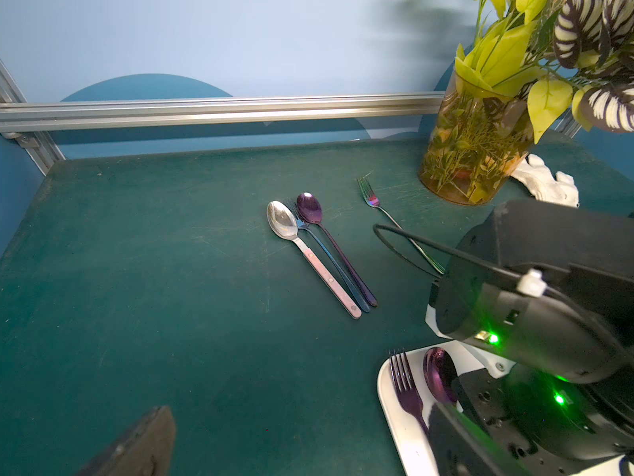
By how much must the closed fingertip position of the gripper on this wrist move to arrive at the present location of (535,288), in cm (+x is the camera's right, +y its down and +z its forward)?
(9.5, -3.6, 2.2)

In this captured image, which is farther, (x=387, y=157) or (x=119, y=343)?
(x=387, y=157)

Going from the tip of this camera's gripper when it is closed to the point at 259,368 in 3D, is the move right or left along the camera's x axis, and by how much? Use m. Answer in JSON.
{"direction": "left", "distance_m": 0.057}

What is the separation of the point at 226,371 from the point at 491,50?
1.598 ft

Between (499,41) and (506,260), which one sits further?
(499,41)

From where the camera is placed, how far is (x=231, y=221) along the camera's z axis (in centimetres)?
40.6

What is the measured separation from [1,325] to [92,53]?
385mm

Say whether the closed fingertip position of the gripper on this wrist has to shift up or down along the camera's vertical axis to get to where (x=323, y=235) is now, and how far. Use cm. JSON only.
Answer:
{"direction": "up", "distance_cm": 5.7}

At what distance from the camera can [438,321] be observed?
15.8 cm

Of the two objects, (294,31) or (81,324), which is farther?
(294,31)

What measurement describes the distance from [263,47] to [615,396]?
55.2 centimetres

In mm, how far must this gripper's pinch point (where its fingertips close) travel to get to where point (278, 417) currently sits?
192

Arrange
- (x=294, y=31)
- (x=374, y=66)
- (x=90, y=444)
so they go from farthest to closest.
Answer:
1. (x=374, y=66)
2. (x=294, y=31)
3. (x=90, y=444)

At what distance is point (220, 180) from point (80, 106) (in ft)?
0.767

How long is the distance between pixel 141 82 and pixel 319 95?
0.315 m

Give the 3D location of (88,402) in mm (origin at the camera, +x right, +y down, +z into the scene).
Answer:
(-222, 149, 237)

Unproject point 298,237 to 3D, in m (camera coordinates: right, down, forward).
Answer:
(-0.028, 0.001, 0.396)

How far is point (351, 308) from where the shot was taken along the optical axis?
1.064 ft

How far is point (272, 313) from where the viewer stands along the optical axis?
1.034 ft

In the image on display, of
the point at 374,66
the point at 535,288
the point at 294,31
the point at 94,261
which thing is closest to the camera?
the point at 535,288

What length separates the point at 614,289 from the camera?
11.5cm

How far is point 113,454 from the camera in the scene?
0.207 ft

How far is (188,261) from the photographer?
0.351 meters

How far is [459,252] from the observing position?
14.2 centimetres

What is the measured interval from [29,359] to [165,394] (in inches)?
6.04

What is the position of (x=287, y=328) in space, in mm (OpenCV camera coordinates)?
(-35, 101, 306)

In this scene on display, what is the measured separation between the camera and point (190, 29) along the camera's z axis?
42.4 cm
